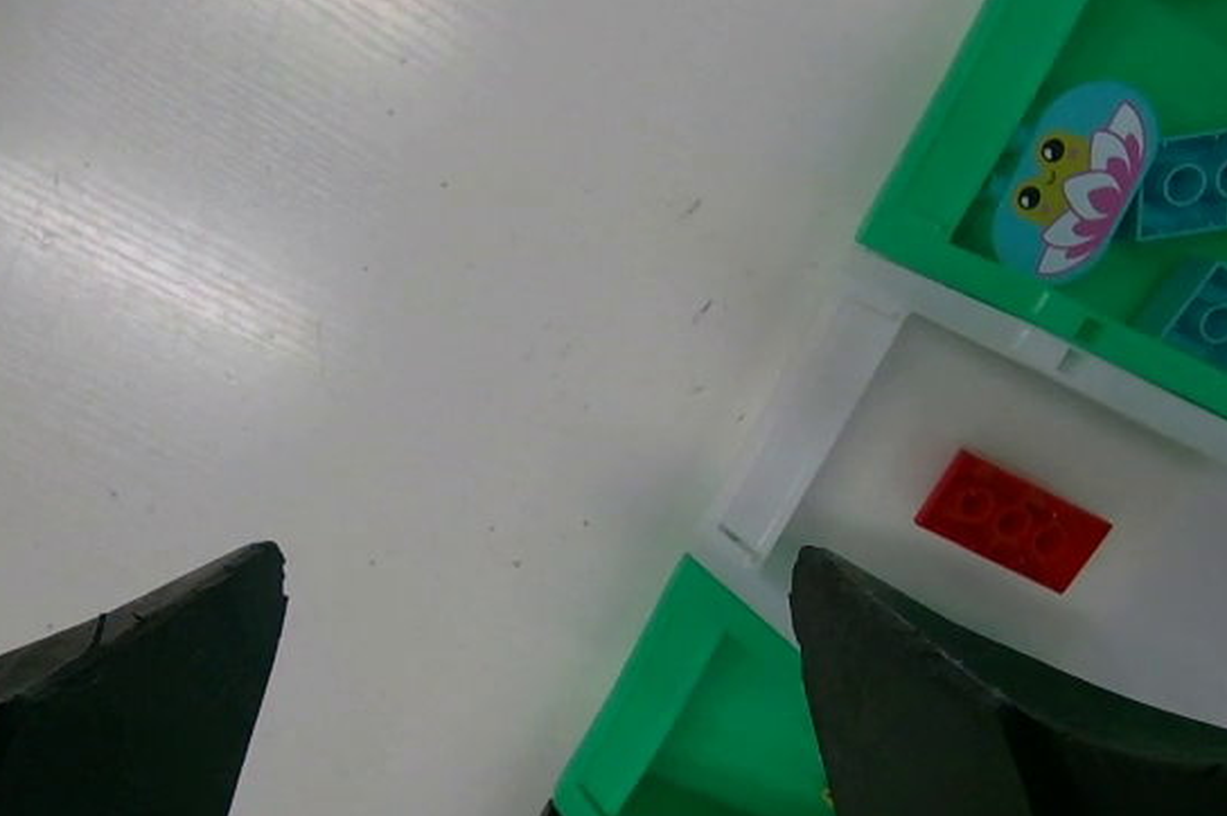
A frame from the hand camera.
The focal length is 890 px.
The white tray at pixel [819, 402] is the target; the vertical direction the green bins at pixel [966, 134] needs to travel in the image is down.
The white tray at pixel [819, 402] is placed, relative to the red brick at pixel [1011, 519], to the left in this shot.
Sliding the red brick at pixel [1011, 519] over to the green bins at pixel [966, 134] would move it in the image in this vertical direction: up.
